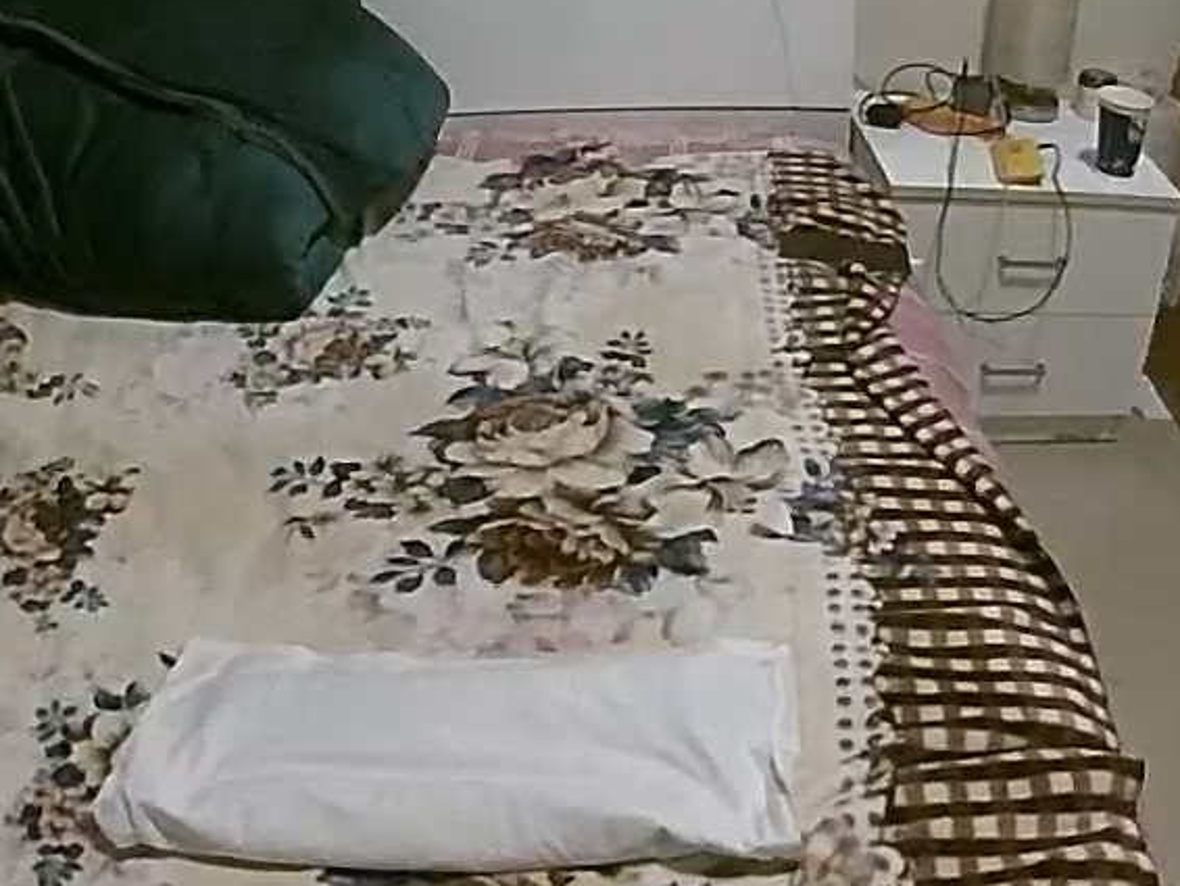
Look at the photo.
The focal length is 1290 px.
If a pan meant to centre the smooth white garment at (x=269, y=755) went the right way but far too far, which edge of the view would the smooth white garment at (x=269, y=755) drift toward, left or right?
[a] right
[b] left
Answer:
[a]
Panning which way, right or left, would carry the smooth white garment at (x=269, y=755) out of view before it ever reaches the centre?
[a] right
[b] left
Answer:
[a]
